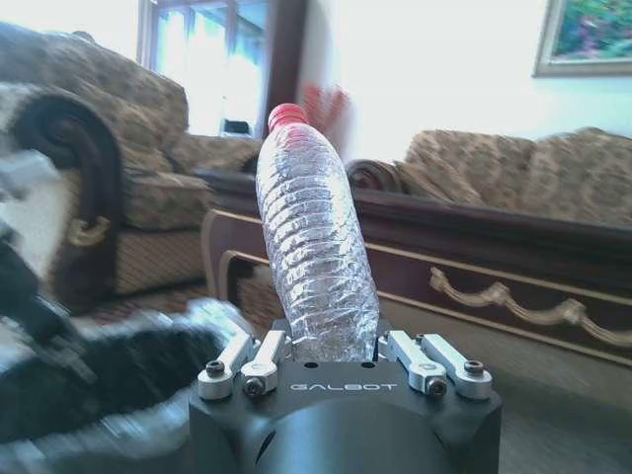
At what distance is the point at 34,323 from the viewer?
33.5 cm

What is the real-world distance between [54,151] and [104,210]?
0.705 feet

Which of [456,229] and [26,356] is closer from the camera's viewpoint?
[26,356]

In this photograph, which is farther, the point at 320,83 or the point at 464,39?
the point at 320,83

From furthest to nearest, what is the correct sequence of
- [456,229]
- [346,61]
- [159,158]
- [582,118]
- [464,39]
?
[346,61] > [464,39] > [582,118] > [159,158] > [456,229]

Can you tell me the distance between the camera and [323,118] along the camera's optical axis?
10.144 feet

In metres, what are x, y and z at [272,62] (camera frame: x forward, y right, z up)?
(2.991, -0.305, 1.371)

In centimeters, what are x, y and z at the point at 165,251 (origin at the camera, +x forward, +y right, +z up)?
(144.3, -54.6, -4.5)

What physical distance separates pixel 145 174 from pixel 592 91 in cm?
253.2

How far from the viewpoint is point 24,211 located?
1192mm

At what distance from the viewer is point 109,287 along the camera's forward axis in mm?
1282

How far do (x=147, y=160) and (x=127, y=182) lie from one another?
0.502 m

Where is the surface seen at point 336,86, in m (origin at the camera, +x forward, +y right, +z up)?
(3.158, 0.203, 1.252)

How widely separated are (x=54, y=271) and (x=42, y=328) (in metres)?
0.956

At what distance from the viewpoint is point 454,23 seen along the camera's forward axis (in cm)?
265.3

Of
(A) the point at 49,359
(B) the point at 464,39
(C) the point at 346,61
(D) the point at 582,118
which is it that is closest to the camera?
(A) the point at 49,359

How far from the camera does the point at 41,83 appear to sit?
146.6 cm

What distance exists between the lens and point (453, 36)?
8.736 feet

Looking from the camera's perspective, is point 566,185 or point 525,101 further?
point 525,101

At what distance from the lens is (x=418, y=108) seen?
2827 millimetres

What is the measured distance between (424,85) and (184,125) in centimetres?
173.8

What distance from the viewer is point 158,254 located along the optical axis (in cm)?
142.0

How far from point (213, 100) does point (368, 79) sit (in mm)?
1360
